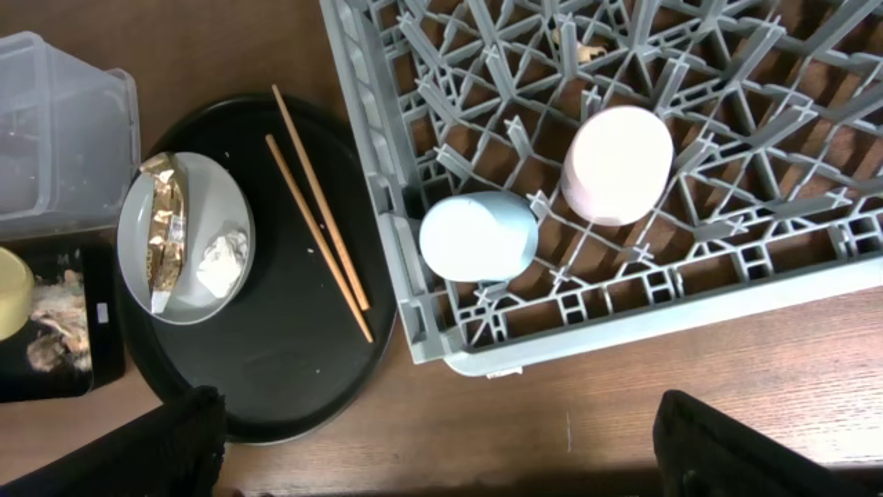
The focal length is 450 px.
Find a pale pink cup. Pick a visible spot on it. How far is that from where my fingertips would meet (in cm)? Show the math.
Where the fingertips would meet: pixel (436, 411), depth: about 9.5 cm
Pale pink cup: pixel (617, 160), depth: about 26.9 cm
Forward = object depth - fingertip depth = 26.9 - 9.5 = 17.4 cm
Right of the fingertips: about 10.9 cm
Down from the fingertips: about -8.7 cm
Straight-line distance = sqrt(forward^2 + right^2 + down^2) = sqrt(17.4^2 + 10.9^2 + (-8.7)^2) = 22.3 cm
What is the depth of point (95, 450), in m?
0.07
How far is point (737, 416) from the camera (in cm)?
34.0
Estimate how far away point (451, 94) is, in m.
0.40
